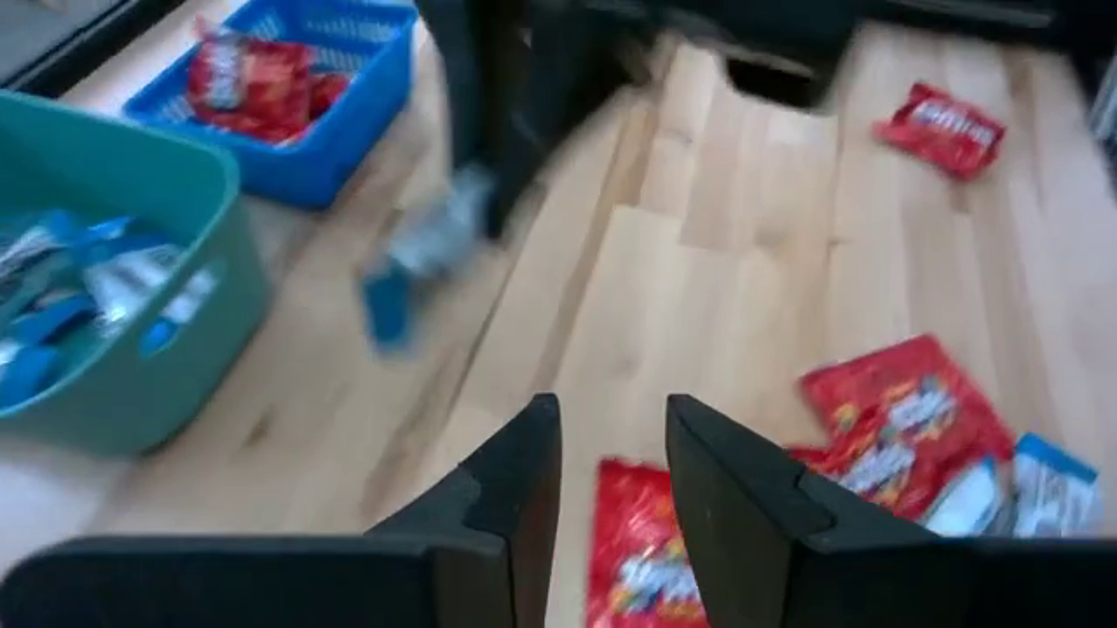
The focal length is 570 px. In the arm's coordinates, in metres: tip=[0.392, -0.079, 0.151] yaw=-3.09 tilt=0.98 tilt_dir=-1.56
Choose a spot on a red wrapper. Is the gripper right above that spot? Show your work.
Red wrapper: at (939, 128)
Going straight down, the gripper lands at: (563, 583)
Error right in the image ≈ 0.258 m
Error up in the image ≈ 0.288 m
Image right, in the arm's axes = (cos(yaw), sin(yaw)) = (cos(-3.09), sin(-3.09)) = (-0.999, -0.052)
Image up, in the arm's axes = (-sin(yaw), cos(yaw)) = (0.052, -0.999)
Move = error right × image right + error up × image up = 0.258 × (-0.999, -0.052) + 0.288 × (0.052, -0.999) = (-0.243, -0.301) m
Target = tip + move = (0.392, -0.079) + (-0.243, -0.301) = (0.149, -0.380) m
Distance to move = √((-0.243)² + (-0.301)²) = 0.387 m
Lined up (within 0.02 m)? 0.387 ≥ 0.02, so no
